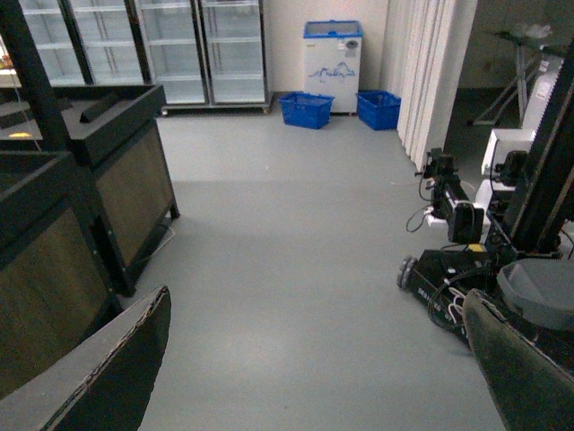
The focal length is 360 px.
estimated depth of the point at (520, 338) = 7.8 cm
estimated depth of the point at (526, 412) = 7.7 cm
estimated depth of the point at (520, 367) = 7.8 cm
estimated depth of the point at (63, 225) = 100.1 cm
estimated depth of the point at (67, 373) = 6.7 cm
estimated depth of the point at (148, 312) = 8.5 cm
